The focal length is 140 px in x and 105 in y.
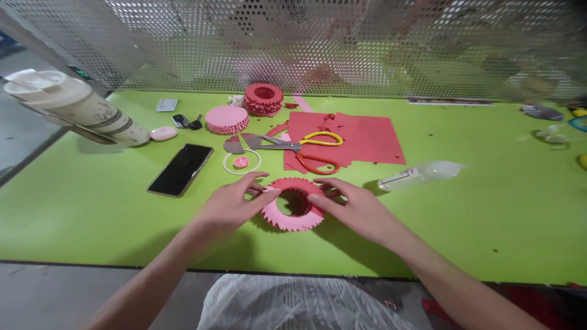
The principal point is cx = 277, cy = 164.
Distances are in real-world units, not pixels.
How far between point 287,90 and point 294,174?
0.379m

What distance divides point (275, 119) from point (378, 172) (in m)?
0.328

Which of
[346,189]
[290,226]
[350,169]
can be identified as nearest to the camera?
[290,226]

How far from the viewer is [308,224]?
0.709 feet

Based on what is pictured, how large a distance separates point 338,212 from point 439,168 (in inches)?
6.91

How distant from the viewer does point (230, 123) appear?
14.37 inches

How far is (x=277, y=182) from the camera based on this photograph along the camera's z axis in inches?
9.41

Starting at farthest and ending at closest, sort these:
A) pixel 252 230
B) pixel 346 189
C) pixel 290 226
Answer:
pixel 252 230, pixel 346 189, pixel 290 226

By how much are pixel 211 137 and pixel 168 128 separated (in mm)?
106

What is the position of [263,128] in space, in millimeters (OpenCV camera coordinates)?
(-39, -136, 408)

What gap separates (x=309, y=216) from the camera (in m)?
0.220

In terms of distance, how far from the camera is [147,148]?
366mm

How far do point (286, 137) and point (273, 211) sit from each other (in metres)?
0.257

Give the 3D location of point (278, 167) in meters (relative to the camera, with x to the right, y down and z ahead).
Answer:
(0.004, 0.008, 0.344)

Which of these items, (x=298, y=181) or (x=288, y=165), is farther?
(x=288, y=165)

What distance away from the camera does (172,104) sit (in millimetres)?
445

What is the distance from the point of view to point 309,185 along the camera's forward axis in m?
0.243

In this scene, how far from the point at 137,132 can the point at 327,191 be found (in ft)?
1.533

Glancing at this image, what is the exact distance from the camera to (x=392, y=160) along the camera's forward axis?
35.9 centimetres

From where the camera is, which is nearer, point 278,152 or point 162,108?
point 278,152

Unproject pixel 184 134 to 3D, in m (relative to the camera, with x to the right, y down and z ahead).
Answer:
(-0.253, -0.109, 0.393)

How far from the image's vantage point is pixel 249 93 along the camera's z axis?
392 mm

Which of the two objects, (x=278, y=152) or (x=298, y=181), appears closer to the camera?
(x=298, y=181)
